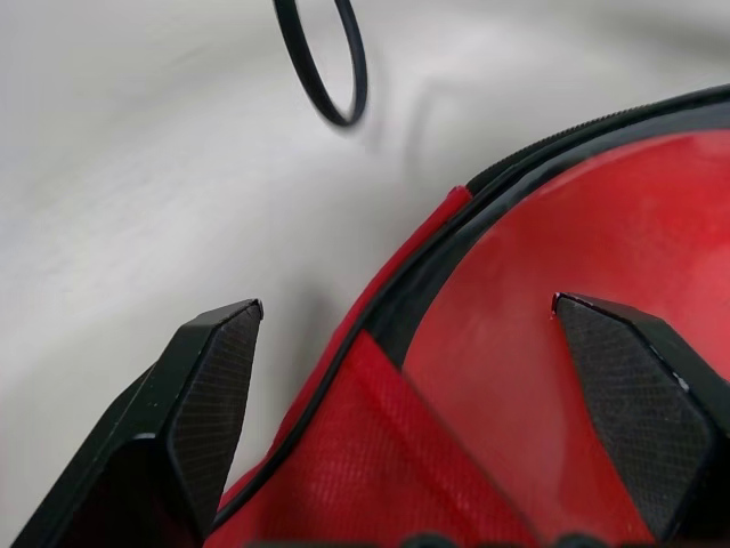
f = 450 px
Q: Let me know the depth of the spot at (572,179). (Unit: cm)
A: approx. 12 cm
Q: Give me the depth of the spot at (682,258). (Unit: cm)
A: approx. 12 cm
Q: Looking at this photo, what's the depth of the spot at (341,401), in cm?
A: approx. 10 cm
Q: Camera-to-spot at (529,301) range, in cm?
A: approx. 11 cm
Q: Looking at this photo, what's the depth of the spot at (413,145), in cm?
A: approx. 16 cm
